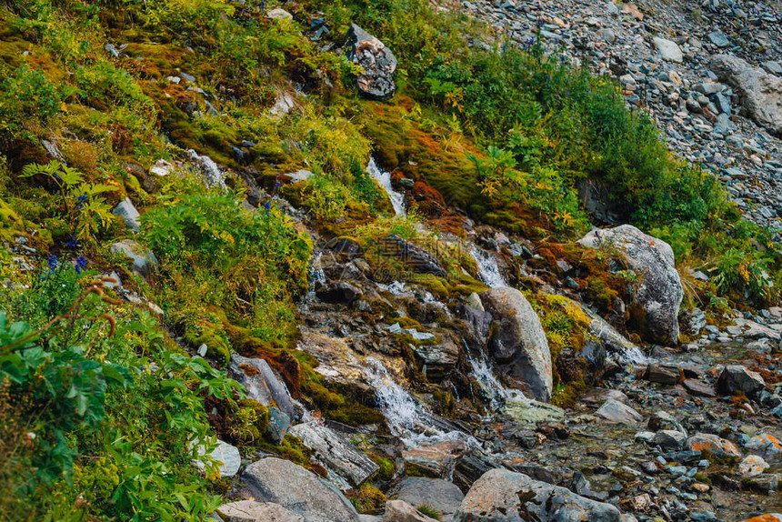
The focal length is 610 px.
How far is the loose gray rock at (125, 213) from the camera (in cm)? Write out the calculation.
Edge pixels: (114, 207), (139, 231)
Actual size: about 33.3 cm
Apparent size = sqrt((139 - 114)^2 + (231 - 207)^2) = 35 px
Distance = focal length * actual size / apparent size = 610 * 33.3 / 35 = 580.4 cm
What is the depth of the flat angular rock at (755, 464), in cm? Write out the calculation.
Edge pixels: (738, 465), (769, 465)
Actual size: about 29.9 cm
Apparent size = 769 - 738 = 31 px
Distance = focal length * actual size / apparent size = 610 * 29.9 / 31 = 588.4 cm
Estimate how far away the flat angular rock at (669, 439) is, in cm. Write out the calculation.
Edge pixels: (653, 437), (685, 440)
Actual size: about 33.3 cm
Apparent size = sqrt((685 - 653)^2 + (440 - 437)^2) = 32 px
Distance = focal length * actual size / apparent size = 610 * 33.3 / 32 = 634.8 cm
